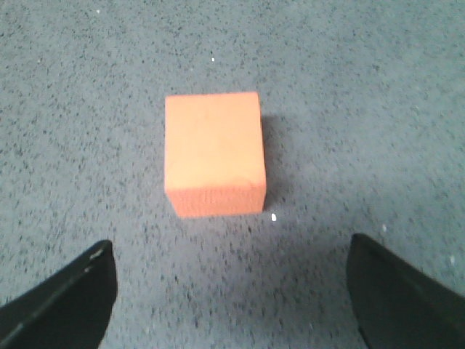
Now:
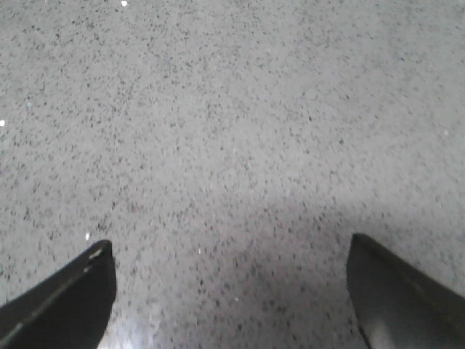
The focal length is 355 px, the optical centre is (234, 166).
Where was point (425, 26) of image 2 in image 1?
[353, 112]
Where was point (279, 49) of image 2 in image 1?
hidden
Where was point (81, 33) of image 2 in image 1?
[8, 165]
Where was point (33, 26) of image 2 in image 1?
out of view
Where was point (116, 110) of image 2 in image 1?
[50, 248]
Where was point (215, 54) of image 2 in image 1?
[148, 170]
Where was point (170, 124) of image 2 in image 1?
hidden
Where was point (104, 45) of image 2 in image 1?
[33, 175]
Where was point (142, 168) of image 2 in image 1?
hidden
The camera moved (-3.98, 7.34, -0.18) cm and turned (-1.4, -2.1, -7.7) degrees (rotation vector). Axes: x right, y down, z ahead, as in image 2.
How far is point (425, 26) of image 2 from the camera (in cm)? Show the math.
Match in image 1: (353, 112)
Lens distortion: small
With the camera's turn undone = (353, 112) rotated by (1.4, 2.1, 7.7) degrees = (375, 120)
Parallax in y = 120 - 26 = 94 px
Pixels from centre = 120 - 166 = -46 px
Depth = (focal length * move down - pixels from centre * move ahead) / parallax = (355 * 7.34 - (-46) * (-0.18)) / 94 = (2605.7 - 8.28) / 94 = 2597.42 / 94 = 27.6 cm
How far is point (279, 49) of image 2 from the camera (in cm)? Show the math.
Match in image 1: hidden, so can't triangulate
Depth ~ 27.4 cm
